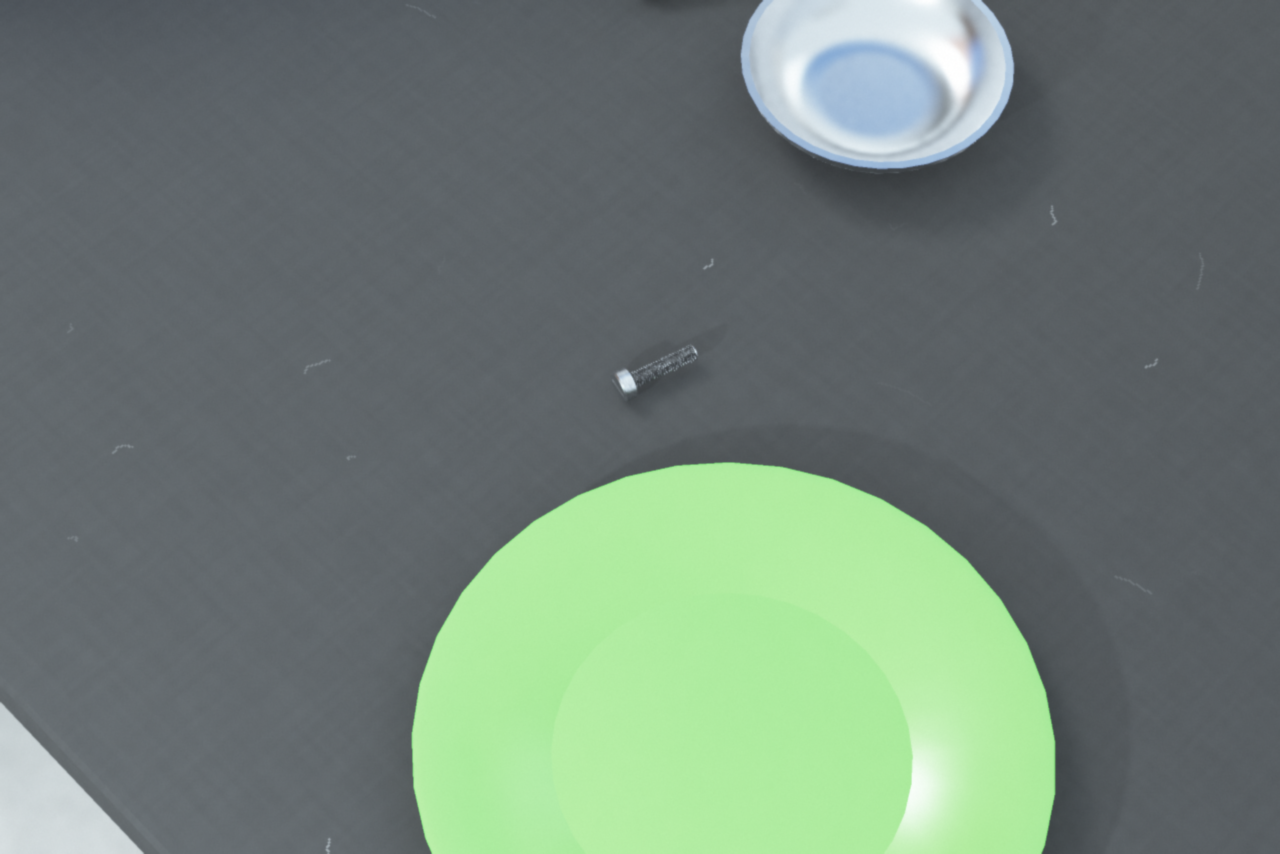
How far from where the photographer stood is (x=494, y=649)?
0.780 metres

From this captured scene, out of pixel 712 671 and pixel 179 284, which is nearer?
pixel 712 671

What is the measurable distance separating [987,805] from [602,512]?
0.519ft

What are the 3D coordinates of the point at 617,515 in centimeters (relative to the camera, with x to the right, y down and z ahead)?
(-0.7, 2.9, 80.5)

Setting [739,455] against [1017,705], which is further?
[739,455]

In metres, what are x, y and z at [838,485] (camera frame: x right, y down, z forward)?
(0.066, 0.020, 0.810)

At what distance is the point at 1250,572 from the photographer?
81.2 cm

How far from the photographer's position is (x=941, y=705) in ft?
2.544

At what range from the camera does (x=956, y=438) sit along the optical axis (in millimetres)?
838

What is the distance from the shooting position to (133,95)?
913 mm

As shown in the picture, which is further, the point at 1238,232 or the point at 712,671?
the point at 1238,232

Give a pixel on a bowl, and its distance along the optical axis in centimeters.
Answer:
(878, 78), 91.7 centimeters

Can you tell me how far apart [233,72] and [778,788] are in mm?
353

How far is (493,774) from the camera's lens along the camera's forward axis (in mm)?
758

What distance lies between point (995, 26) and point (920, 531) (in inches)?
8.50

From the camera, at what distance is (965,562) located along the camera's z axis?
0.795 metres

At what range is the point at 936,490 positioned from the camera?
2.714 feet

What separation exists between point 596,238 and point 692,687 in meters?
0.184
